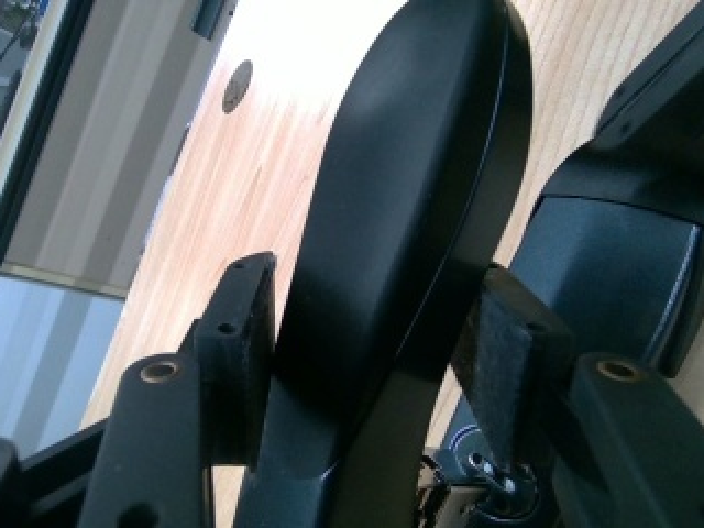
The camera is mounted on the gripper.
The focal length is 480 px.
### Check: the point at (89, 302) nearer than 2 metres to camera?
yep

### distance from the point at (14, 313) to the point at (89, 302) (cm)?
18.5

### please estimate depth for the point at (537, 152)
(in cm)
17.9

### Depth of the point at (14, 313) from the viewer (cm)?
120.0

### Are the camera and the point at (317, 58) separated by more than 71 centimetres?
nope

